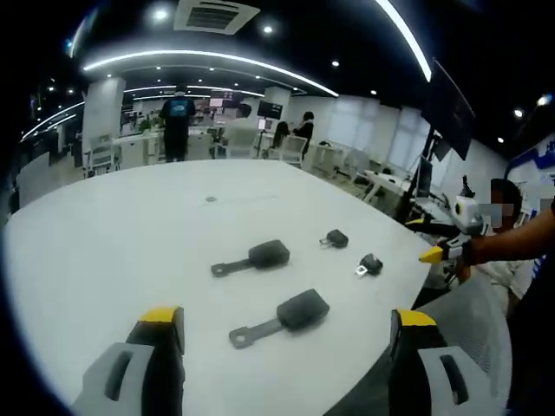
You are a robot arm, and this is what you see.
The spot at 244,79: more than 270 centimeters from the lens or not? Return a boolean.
True
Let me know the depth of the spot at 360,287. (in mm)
353
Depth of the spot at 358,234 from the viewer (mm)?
568
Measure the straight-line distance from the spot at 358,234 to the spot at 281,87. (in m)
6.955
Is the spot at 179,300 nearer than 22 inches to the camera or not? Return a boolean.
True
